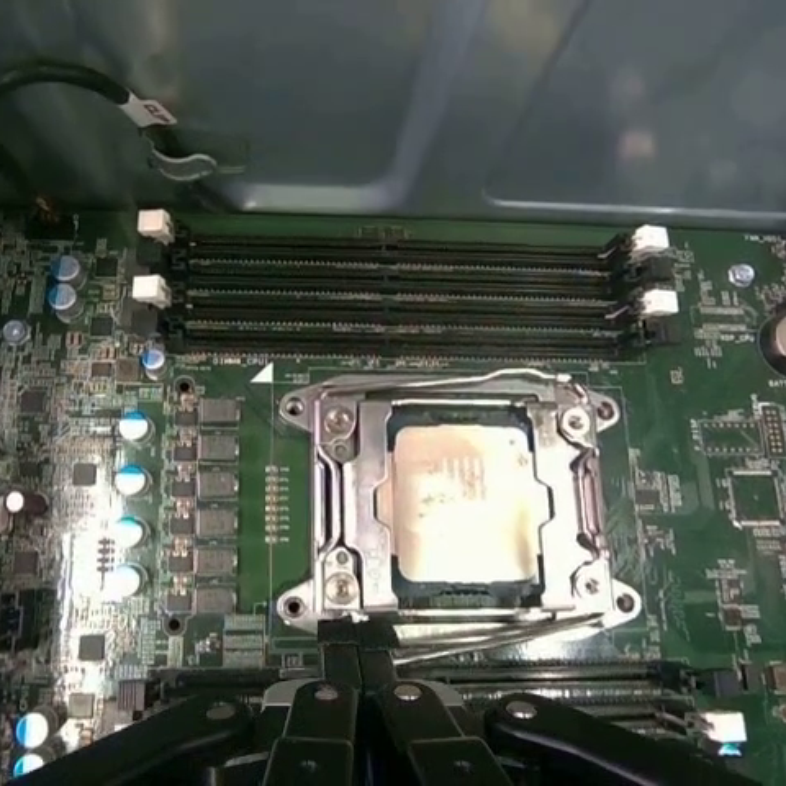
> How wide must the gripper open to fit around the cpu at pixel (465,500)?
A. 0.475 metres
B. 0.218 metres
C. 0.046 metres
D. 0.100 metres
C.
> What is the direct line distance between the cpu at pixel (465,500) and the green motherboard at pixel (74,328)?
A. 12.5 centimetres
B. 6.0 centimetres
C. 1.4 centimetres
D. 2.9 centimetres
A.
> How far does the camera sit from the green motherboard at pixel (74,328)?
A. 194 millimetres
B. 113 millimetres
A.
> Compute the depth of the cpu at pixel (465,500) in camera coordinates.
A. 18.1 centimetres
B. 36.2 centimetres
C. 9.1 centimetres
A.
